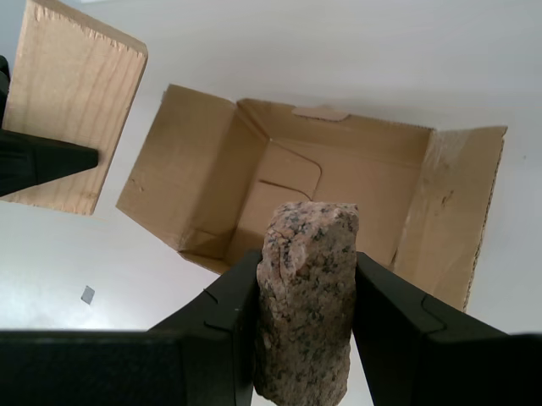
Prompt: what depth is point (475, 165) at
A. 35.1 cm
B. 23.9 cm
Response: B

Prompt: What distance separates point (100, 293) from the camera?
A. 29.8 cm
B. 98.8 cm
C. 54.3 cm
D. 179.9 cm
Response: C

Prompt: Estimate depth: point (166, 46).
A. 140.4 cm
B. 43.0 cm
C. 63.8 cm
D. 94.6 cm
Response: C

